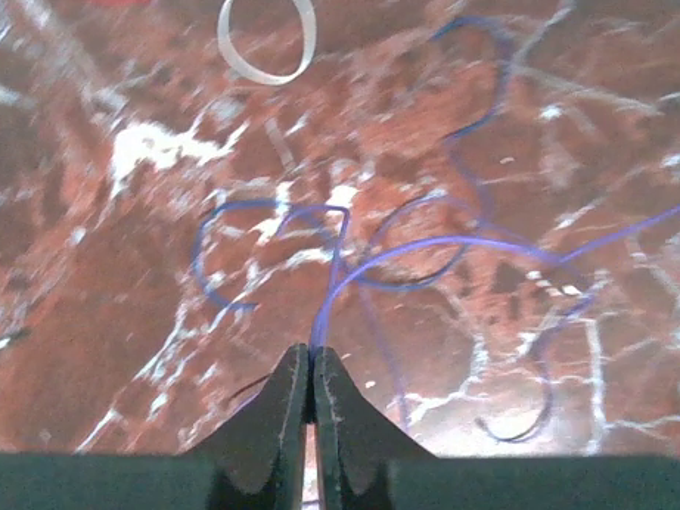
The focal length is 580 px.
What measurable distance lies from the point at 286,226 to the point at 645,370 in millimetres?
281

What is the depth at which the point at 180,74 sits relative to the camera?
14.46 inches

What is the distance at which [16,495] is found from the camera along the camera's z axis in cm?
3.1

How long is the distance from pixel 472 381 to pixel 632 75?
0.860 ft

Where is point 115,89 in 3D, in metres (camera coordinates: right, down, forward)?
(-0.139, -0.103, 0.356)

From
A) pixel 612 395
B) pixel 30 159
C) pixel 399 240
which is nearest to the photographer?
pixel 30 159

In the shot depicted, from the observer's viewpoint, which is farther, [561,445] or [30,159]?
[561,445]

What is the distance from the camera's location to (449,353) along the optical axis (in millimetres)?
390

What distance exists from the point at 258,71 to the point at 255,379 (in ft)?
0.653

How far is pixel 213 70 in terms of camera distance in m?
0.372

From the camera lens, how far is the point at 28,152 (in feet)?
1.114

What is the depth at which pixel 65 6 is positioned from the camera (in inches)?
13.95

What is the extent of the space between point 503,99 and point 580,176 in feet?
0.260

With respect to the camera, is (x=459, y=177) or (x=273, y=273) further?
(x=459, y=177)

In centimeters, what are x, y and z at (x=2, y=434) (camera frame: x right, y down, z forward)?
(-19.6, 10.4, 31.9)

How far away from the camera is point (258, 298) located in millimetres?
364

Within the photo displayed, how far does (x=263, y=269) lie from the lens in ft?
1.201

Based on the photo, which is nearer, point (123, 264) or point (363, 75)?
point (123, 264)

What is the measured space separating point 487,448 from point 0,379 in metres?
0.311

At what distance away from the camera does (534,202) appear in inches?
16.45

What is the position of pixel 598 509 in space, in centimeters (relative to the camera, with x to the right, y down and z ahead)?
(1.4, 1.4, 3.2)

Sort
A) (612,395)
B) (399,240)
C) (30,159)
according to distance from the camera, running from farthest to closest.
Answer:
1. (612,395)
2. (399,240)
3. (30,159)

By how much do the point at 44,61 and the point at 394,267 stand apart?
25.4cm
